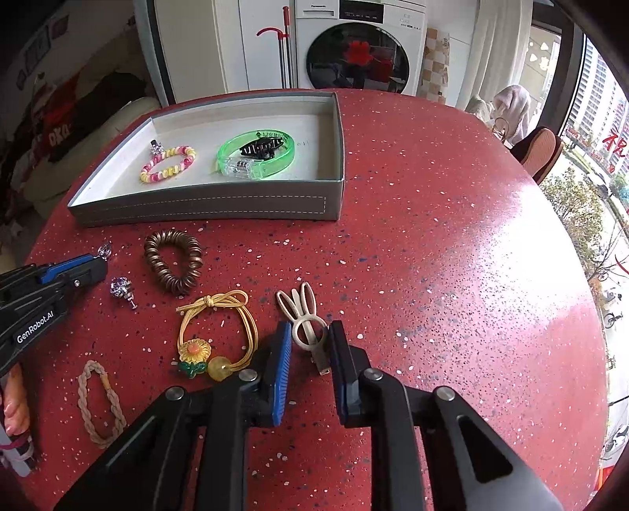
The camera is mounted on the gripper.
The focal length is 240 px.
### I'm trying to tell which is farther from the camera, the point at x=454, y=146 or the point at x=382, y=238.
The point at x=454, y=146.

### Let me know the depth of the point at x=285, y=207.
16.4 centimeters.

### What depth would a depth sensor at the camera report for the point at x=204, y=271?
15.4 centimeters.

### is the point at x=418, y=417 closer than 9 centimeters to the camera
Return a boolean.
True

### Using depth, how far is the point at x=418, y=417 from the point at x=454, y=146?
32.8 centimeters.

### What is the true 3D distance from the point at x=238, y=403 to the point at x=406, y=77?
132.9 centimeters.

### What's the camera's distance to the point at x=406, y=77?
82.6 centimeters.

